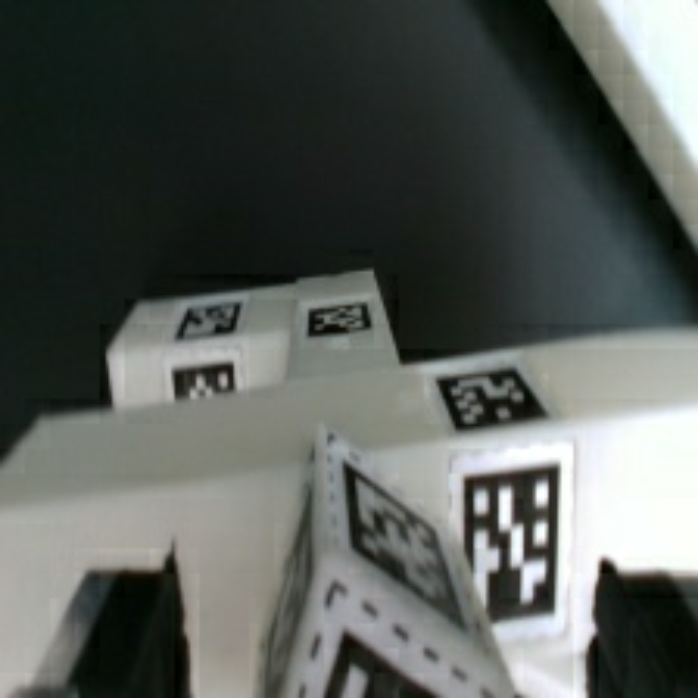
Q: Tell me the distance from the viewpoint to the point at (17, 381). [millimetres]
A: 190 millimetres
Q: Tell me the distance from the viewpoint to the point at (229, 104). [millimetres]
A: 179 millimetres
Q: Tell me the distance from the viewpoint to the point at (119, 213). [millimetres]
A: 183 millimetres
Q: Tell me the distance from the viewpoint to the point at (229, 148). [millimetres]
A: 181 millimetres
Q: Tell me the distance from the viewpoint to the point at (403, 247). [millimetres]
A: 191 millimetres
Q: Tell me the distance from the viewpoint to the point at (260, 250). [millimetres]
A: 188 millimetres
